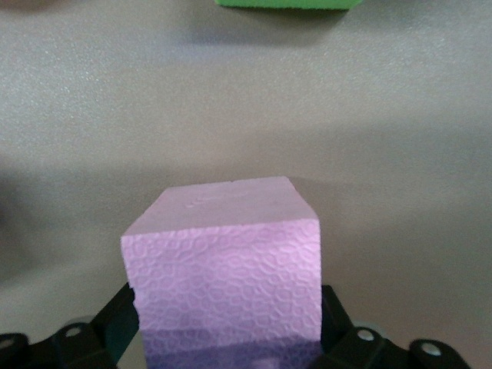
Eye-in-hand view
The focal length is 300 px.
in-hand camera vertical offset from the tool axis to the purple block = 4.7 cm up.
